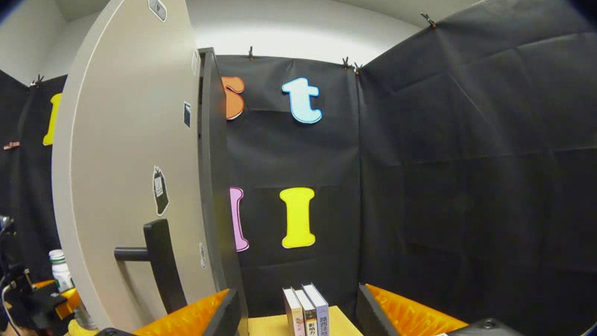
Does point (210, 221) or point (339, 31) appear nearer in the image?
point (210, 221)

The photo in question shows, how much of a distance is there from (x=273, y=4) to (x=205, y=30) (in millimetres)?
557

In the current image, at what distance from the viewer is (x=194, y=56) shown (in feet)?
1.178

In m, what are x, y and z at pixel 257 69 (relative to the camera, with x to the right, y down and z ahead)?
(-0.203, -0.566, 1.097)

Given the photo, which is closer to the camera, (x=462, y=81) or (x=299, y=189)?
(x=462, y=81)

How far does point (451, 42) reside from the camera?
604mm

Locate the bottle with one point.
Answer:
[59, 267]

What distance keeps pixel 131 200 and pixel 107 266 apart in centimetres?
6.1

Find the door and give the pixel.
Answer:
[128, 170]

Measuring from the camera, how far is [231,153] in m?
0.990

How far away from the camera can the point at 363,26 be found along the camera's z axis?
149.1cm

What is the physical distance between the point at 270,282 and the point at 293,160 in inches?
25.27

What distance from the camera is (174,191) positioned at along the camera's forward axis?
24.3cm

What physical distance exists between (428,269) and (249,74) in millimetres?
1245

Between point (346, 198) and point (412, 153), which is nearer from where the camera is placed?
point (412, 153)

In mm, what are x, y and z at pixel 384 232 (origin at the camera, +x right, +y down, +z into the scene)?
(396, 329, 1006)

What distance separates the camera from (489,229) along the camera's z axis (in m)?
0.510

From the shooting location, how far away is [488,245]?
50.4cm

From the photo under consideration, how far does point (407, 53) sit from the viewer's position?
2.763ft
